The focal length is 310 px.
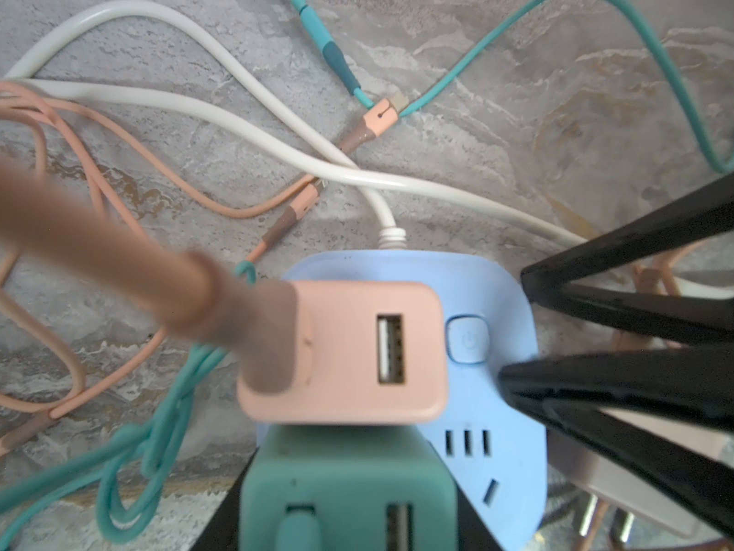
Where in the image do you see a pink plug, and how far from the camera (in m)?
[339,353], 0.058 m

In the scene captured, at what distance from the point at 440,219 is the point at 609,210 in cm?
8.5

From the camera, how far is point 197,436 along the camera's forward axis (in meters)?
0.121

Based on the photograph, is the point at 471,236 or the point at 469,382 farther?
the point at 471,236

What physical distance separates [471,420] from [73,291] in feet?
0.549

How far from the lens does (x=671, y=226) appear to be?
98mm

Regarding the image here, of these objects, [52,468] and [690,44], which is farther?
[690,44]

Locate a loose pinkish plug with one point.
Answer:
[625, 476]

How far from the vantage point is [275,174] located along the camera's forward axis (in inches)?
5.60

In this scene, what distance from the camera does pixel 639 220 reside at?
106 millimetres

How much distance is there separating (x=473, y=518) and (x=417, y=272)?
6.7cm

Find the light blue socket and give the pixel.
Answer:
[491, 429]

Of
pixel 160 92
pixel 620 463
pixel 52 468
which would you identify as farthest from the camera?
pixel 160 92

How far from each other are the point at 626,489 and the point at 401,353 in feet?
0.367

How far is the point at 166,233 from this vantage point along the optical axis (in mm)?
132

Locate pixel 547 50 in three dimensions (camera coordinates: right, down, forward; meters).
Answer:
(0.093, -0.110, 0.172)

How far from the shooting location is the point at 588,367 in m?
0.082

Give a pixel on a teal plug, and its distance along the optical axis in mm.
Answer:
(349,491), 55 mm

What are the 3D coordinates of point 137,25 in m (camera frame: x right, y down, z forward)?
(-0.114, -0.116, 0.146)

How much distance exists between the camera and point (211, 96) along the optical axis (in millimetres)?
145

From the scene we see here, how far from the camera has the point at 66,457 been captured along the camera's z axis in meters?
0.114
